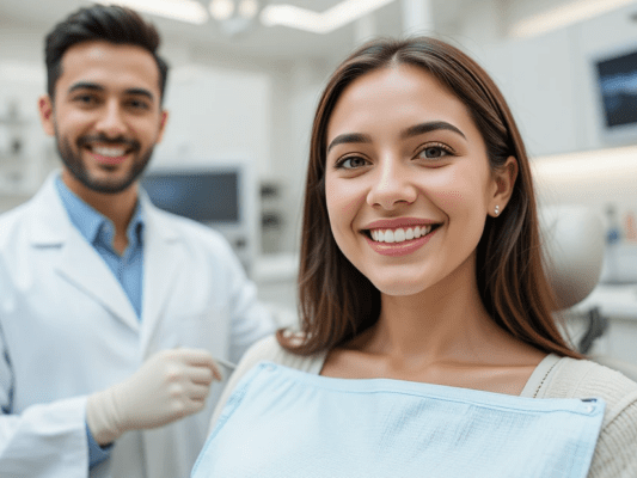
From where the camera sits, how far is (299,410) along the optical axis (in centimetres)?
91

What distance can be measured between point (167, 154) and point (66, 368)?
3172 millimetres

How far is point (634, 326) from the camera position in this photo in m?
2.20

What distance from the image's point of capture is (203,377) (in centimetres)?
113

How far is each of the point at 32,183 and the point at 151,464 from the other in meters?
3.17

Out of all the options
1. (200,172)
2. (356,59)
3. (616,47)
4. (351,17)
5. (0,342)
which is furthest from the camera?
(351,17)

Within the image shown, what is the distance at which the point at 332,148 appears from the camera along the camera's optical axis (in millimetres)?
897

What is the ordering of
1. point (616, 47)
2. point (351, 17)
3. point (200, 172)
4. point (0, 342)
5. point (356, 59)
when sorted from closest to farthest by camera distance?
1. point (356, 59)
2. point (0, 342)
3. point (616, 47)
4. point (200, 172)
5. point (351, 17)

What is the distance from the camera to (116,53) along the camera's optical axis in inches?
52.2

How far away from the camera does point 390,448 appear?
0.82 meters

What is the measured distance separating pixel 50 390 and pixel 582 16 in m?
4.50

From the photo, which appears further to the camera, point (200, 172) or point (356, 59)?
point (200, 172)

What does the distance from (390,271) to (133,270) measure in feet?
2.69

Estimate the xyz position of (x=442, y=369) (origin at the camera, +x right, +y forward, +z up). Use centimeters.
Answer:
(19, 94, -20)

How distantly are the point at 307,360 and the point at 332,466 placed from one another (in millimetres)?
262

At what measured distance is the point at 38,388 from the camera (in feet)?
4.00

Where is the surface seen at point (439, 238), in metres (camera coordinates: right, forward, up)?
(0.16, 0.83, 0.00)

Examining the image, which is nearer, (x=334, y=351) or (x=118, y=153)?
(x=334, y=351)

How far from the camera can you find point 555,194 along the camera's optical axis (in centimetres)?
326

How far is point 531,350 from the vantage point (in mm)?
945

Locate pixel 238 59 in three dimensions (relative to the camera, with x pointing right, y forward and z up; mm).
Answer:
(-891, 6504, 1989)

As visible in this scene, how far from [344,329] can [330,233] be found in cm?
18

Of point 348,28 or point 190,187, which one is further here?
point 348,28
